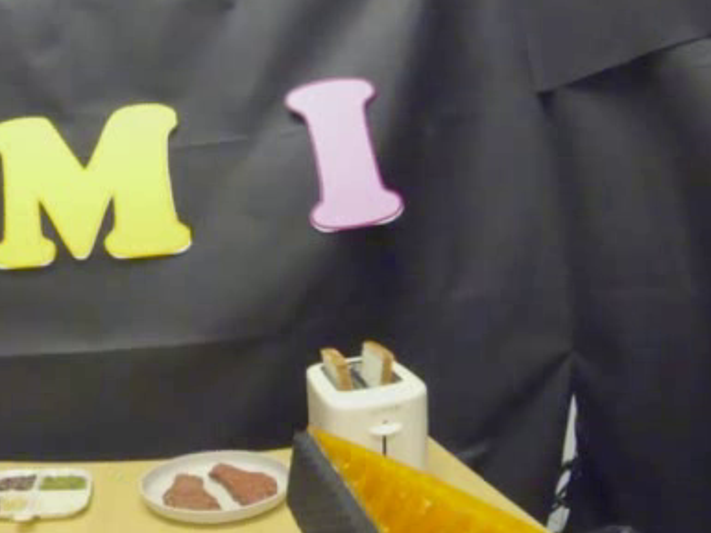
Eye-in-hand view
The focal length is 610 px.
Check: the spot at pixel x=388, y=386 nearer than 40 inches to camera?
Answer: Yes.
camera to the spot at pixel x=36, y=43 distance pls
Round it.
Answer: Measured from the camera, the spot at pixel x=36, y=43 is 36 inches away.
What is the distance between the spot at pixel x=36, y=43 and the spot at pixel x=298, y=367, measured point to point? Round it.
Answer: Between the spot at pixel x=36, y=43 and the spot at pixel x=298, y=367, the distance is 33 inches.
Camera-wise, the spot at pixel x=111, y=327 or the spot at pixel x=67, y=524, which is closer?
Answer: Out of the spot at pixel x=111, y=327 and the spot at pixel x=67, y=524, closest to the camera is the spot at pixel x=67, y=524.
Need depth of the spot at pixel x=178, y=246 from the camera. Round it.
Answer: The picture puts the spot at pixel x=178, y=246 at a depth of 39 inches.
